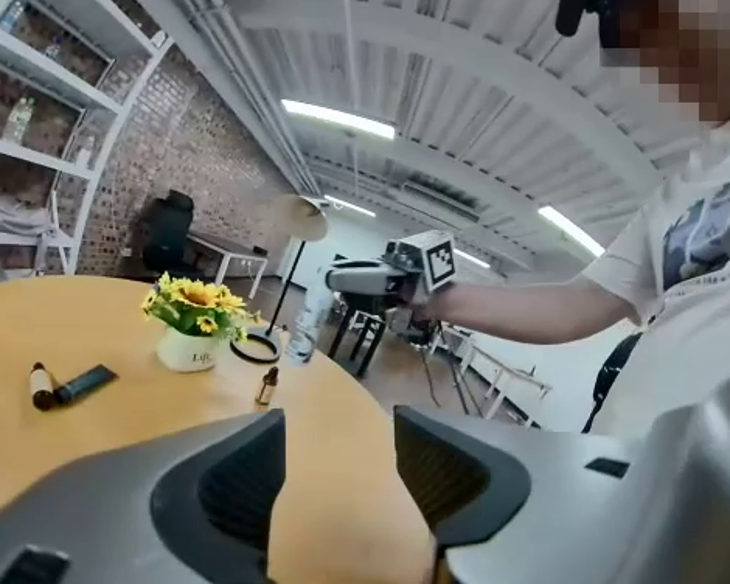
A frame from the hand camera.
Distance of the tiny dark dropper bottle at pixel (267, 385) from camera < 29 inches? yes
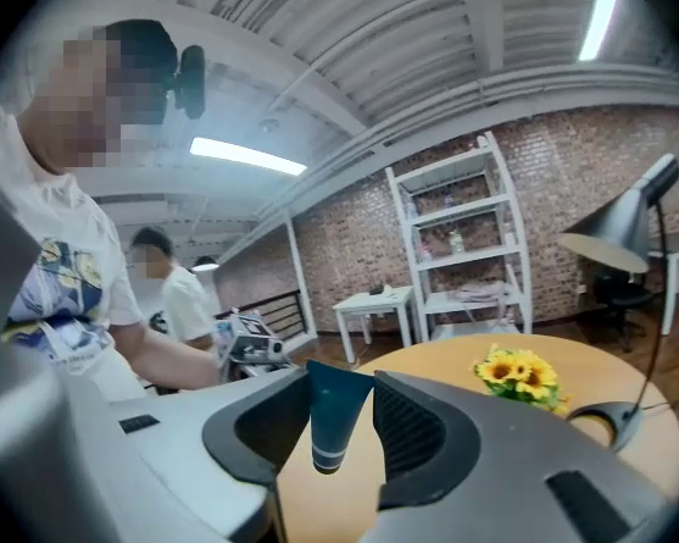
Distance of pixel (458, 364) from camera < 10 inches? no
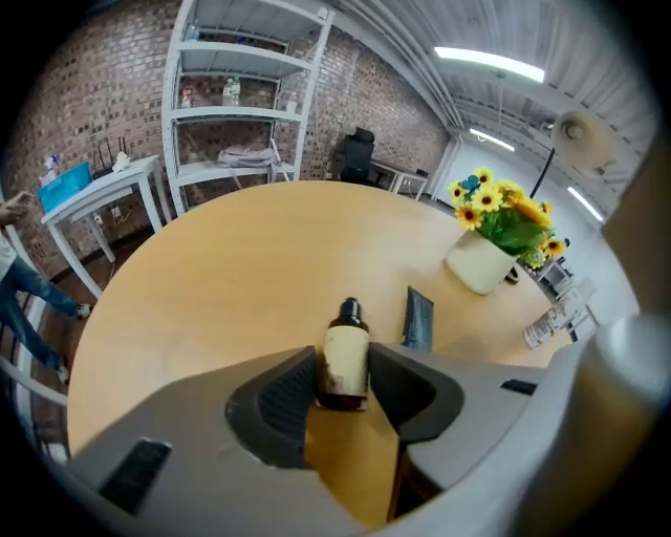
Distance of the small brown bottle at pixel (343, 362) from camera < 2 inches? no
